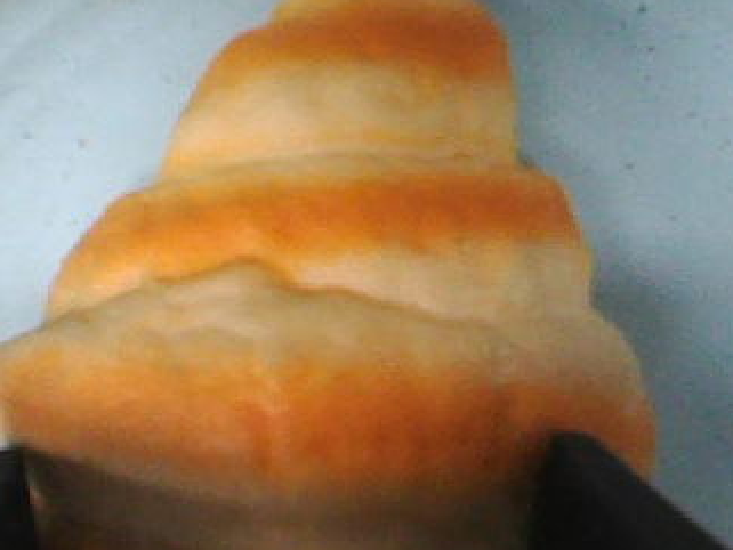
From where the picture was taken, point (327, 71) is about 13.4 centimeters away.
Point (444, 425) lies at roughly 11.7 centimeters from the camera.
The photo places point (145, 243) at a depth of 12.7 centimeters.
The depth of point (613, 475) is 10.6 centimeters.
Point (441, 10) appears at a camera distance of 14.3 centimeters.
